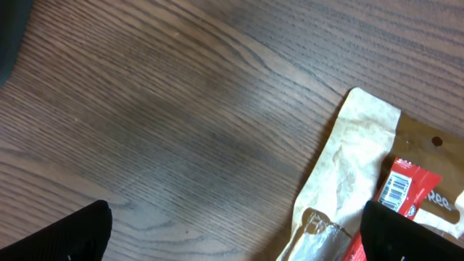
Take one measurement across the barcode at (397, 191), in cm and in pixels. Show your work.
Physical size ≈ 1.6 cm
Edge pixels: (385, 186), (406, 196)
Size in the image = sqrt((406 - 385)^2 + (196 - 186)^2) = 23 px
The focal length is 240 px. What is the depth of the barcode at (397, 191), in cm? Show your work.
Distance = focal length * physical size / size in the image = 240 * 1.6 / 23 = 16.7 cm
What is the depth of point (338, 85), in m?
0.180
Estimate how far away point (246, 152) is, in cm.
19.1
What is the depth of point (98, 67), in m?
0.176
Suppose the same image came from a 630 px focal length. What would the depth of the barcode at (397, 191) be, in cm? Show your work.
Distance = focal length * physical size / size in the image = 630 * 1.6 / 23 = 43.8 cm
